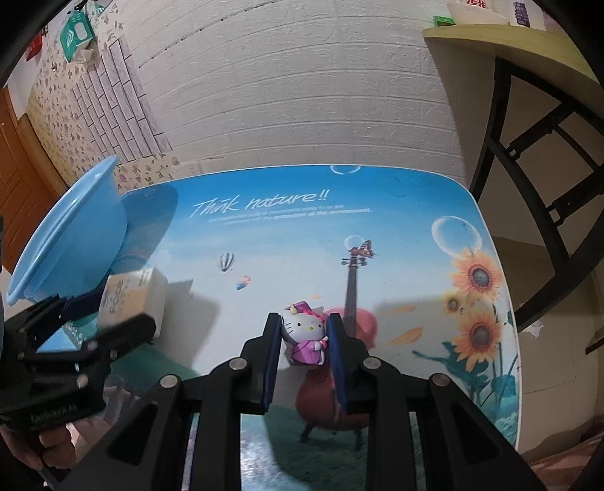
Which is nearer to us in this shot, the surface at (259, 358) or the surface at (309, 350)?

The surface at (259, 358).

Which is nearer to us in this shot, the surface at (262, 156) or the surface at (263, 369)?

The surface at (263, 369).

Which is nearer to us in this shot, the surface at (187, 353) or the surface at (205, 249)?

The surface at (187, 353).

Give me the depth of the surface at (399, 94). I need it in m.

Approximately 0.440 metres.

